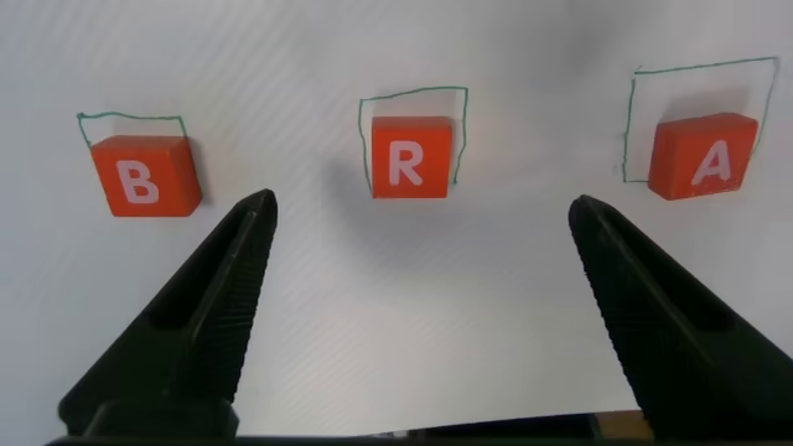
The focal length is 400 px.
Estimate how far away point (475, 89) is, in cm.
15.3
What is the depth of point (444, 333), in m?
0.213
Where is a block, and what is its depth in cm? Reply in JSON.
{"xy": [703, 144], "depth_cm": 15.2}
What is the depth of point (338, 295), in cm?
19.8
